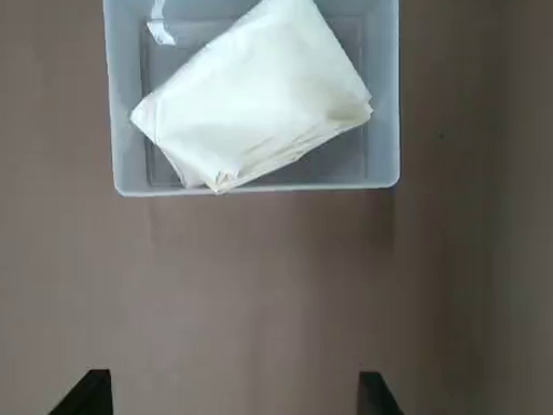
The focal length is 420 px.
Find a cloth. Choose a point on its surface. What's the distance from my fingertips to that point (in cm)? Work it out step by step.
Where the fingertips would meet: pixel (237, 377), depth ≈ 15.6 cm
Cloth: pixel (273, 87), depth ≈ 48.0 cm
Forward = object depth − fingertip depth = 48.0 − 15.6 = 32.4 cm
Right of the fingertips ≈ 2.4 cm
Down from the fingertips ≈ -22.8 cm
Total distance = √(forward² + right² + down²) = √(32.4² + 2.4² + (-22.8)²) = 39.7 cm
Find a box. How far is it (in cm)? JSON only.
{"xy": [161, 19], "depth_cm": 55.1}
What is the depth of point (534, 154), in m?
0.57
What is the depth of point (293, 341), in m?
0.60
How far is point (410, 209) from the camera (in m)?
0.57
